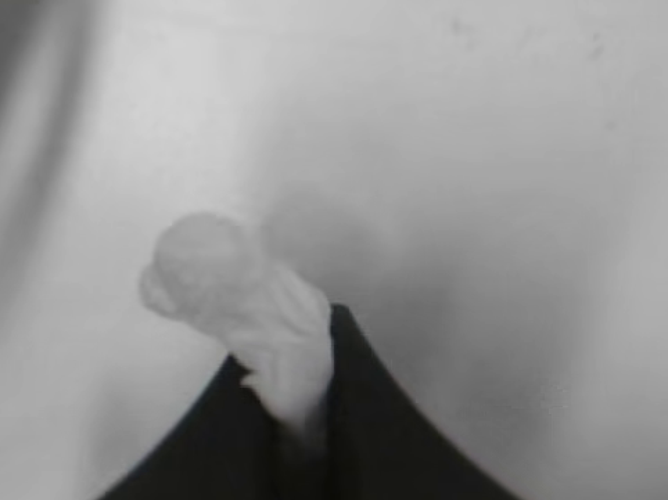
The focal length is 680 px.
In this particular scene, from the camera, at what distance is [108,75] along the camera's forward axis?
0.14 m

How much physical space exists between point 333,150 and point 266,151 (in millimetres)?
15

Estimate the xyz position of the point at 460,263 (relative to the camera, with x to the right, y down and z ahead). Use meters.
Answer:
(0.028, 0.003, 0.154)

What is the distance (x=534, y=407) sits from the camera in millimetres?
161

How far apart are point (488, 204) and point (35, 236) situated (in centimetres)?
10.2

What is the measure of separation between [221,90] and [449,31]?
5.0 cm

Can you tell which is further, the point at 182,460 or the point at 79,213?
the point at 79,213

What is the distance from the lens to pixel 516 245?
6.03 inches

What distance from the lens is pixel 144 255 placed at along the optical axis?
15.2 centimetres

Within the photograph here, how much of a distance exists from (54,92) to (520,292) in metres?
0.11

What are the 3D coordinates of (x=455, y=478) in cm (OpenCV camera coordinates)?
(1.3, 2.4, 7.3)

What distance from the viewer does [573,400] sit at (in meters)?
0.16

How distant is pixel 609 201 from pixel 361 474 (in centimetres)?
10.3

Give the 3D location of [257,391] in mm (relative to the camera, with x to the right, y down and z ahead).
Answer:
(-10, 19, 90)

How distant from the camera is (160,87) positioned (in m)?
0.14

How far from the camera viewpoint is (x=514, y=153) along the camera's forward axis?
149mm

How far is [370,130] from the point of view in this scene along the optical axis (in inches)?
5.80

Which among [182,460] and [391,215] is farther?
[391,215]

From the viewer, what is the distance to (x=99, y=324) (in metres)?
0.16
